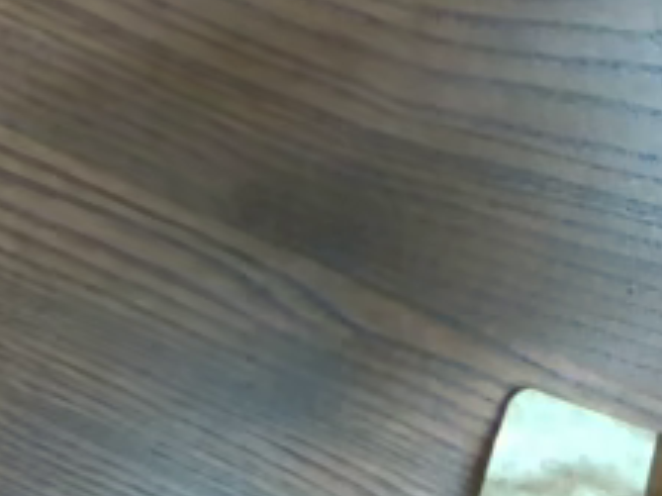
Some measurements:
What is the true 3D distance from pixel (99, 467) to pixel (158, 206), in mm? The estimated distance from pixel (158, 206) to pixel (99, 467) is 82 millimeters.
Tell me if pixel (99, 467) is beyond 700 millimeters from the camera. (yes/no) No
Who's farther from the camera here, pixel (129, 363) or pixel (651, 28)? Comparing how far pixel (129, 363) and pixel (651, 28) are from the camera, the farther is pixel (129, 363).
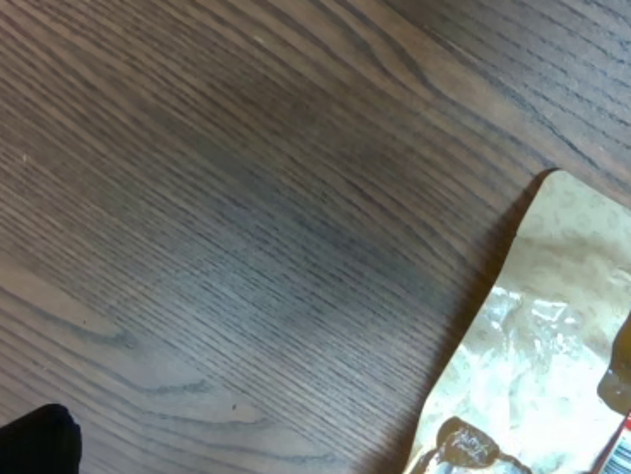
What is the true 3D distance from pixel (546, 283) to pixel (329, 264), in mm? The estimated distance from pixel (329, 264) to pixel (546, 283) is 78 millimeters.
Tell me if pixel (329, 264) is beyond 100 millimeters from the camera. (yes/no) Yes
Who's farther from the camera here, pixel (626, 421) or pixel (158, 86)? Comparing how far pixel (626, 421) and pixel (158, 86) are from the camera, the farther is pixel (158, 86).
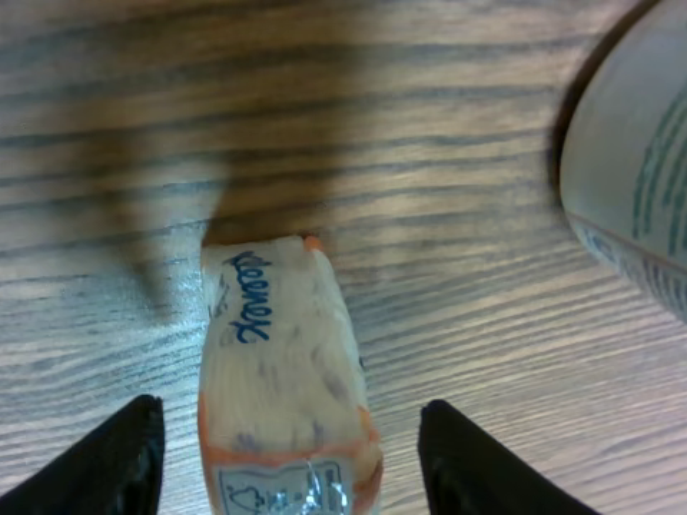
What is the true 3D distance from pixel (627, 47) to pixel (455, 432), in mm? The estimated distance from pixel (455, 432) to pixel (627, 47) is 76 millimeters.
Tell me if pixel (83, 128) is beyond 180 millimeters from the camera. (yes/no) No
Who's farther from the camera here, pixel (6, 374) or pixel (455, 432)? Comparing how far pixel (6, 374) and pixel (455, 432) are from the camera, the farther is pixel (6, 374).
